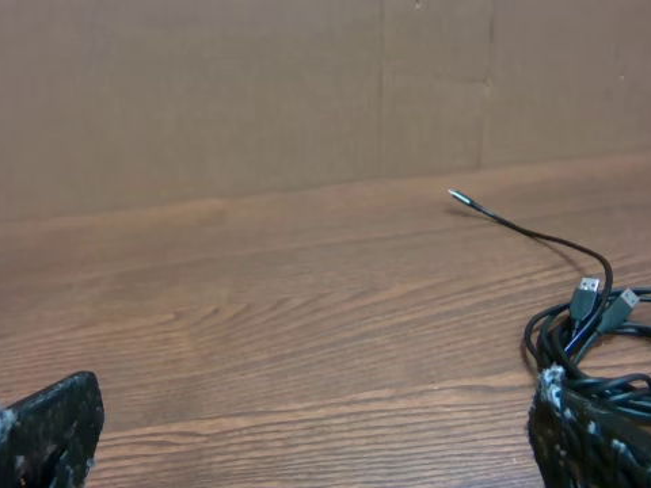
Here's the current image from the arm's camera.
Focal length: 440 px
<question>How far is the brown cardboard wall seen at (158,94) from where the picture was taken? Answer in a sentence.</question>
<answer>The camera is separated from the brown cardboard wall seen at (158,94) by 54.7cm.</answer>
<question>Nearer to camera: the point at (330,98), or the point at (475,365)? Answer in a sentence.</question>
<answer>Of the two, the point at (330,98) and the point at (475,365), the one nearest the camera is the point at (475,365).</answer>
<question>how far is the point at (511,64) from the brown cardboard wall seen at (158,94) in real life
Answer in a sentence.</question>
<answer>The Euclidean distance from the brown cardboard wall seen at (158,94) to the point at (511,64) measures 46.2cm.</answer>
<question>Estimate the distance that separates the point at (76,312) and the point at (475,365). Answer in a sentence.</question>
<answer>The point at (475,365) lies at a distance from the point at (76,312) of about 35.5cm.</answer>
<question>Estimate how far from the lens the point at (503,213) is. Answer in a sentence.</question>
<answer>The point at (503,213) has a depth from the camera of 52.2cm.</answer>
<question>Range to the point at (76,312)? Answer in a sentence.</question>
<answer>The camera sees the point at (76,312) at a depth of 40.9cm.</answer>
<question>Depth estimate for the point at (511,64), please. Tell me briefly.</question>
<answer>The point at (511,64) sits 58.5cm from the camera.</answer>
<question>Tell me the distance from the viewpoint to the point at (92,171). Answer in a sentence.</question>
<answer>From where the picture was taken, the point at (92,171) is about 58.3cm away.</answer>
